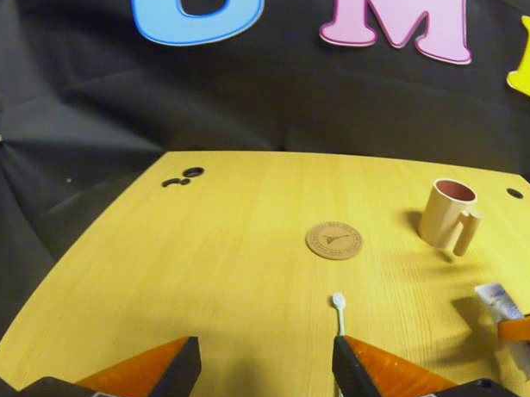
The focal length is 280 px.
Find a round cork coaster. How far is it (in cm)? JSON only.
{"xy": [333, 240], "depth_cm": 41.7}
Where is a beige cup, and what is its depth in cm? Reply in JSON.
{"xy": [448, 220], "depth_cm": 35.9}
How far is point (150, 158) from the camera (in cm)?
70.4
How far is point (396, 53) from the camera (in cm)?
45.2
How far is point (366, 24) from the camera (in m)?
0.41
